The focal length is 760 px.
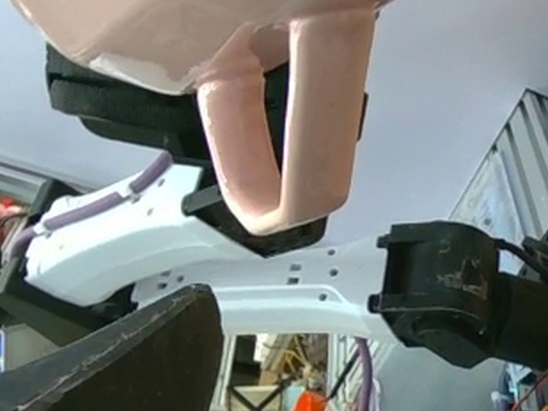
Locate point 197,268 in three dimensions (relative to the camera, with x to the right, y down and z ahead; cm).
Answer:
(-4.9, 4.4, 55.2)

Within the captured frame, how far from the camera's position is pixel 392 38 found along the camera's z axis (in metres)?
0.75

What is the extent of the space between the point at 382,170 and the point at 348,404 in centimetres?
30.9

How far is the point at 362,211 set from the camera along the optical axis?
0.88 m

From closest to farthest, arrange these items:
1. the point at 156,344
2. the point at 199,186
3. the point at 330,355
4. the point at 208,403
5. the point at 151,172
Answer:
the point at 156,344, the point at 208,403, the point at 199,186, the point at 151,172, the point at 330,355

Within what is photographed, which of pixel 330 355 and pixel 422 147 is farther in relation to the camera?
pixel 330 355

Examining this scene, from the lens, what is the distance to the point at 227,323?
1.804 ft

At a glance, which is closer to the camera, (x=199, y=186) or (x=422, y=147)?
(x=199, y=186)

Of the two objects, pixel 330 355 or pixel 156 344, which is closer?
pixel 156 344

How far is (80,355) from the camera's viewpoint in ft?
0.37

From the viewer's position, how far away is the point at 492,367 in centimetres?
65.2

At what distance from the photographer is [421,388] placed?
2.642 feet

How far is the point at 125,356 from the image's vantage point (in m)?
0.11

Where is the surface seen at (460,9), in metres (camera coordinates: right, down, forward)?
(0.179, -0.190, 0.719)

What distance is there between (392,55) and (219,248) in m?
0.37

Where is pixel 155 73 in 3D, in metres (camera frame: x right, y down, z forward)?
(-0.024, -0.028, 0.170)

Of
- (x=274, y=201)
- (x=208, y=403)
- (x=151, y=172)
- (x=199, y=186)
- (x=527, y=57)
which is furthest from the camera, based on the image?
(x=527, y=57)

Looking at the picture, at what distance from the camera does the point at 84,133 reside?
84.6 centimetres

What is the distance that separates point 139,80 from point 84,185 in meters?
0.73

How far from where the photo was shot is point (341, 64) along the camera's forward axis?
13.3 cm

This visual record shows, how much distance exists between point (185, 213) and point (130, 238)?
0.06m

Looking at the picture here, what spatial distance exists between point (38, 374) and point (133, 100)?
0.26 m

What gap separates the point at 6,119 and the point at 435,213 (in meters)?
0.46
